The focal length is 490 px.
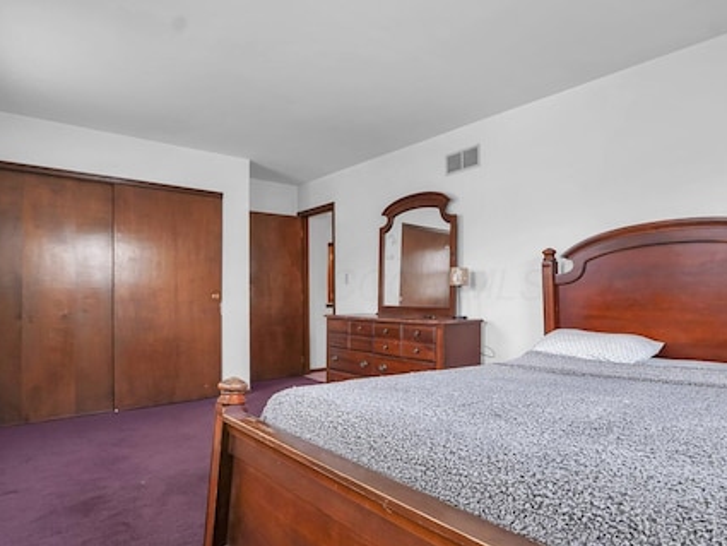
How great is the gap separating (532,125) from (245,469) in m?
2.96

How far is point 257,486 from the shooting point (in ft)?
5.20

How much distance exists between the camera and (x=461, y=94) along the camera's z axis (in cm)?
343

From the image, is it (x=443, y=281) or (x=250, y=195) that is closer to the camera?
(x=443, y=281)

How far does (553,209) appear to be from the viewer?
129 inches

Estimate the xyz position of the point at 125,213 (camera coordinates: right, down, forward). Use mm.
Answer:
(-2024, -519, 4678)

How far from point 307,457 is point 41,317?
3.88 metres

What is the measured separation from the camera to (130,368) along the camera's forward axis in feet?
15.4

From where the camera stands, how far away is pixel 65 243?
4468 mm

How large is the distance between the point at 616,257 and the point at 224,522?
2.44 m

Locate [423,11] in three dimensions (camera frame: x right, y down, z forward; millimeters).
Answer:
(314, -1313, 2483)

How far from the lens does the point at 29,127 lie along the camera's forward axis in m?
4.36

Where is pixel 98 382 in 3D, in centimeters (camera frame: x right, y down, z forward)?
(-221, 94, 457)

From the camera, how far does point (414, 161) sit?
4527 mm

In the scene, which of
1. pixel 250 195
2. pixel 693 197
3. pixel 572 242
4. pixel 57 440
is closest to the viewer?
pixel 693 197

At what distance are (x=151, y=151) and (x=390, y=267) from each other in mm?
2406

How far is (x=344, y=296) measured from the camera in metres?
5.46

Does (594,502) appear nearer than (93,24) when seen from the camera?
Yes

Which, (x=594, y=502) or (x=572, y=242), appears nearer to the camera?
(x=594, y=502)

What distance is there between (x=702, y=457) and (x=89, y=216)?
4.76m

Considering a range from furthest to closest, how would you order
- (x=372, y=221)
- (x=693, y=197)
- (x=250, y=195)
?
(x=250, y=195) → (x=372, y=221) → (x=693, y=197)

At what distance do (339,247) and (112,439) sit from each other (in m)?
2.75

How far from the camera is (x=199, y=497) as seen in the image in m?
2.60
